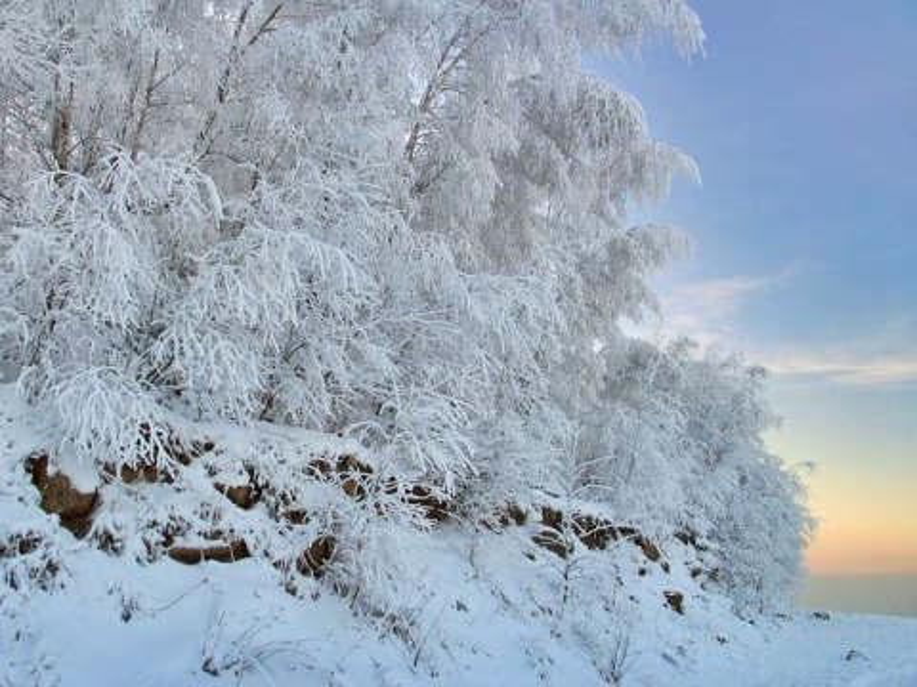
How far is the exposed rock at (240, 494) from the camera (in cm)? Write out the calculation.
Edge pixels: (216, 489), (261, 491)
True span ≈ 35.8 cm
Span in the image = √((261 - 216)² + (491 - 489)²) = 45 px
Focal length ≈ 710 px
Distance from the camera = focal length × true span / span in the image = 710 × 35.8 / 45 = 564.8 cm
